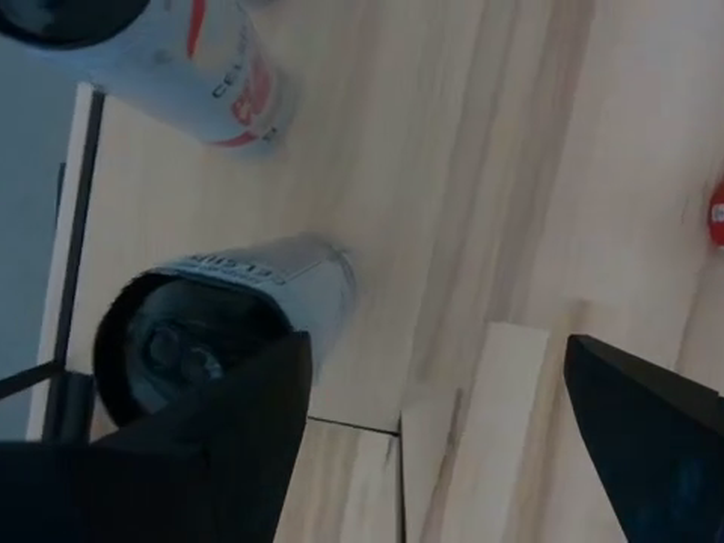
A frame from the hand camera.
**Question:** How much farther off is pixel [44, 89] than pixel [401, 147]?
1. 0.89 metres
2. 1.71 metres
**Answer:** 1

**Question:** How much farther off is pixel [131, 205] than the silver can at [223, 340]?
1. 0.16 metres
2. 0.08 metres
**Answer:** 1

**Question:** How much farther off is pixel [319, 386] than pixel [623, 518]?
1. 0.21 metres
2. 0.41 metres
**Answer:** 1

